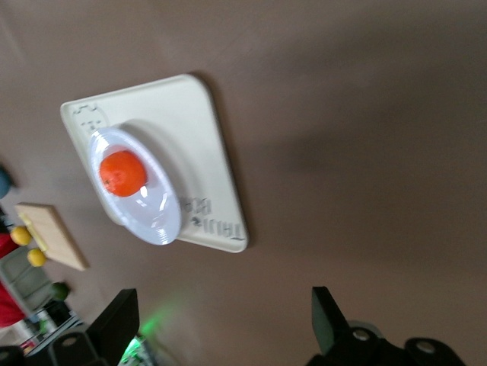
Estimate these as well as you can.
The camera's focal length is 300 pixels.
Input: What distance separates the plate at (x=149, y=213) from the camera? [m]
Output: 0.563
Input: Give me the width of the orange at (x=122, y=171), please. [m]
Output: 0.066
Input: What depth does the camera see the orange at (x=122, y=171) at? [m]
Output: 0.457
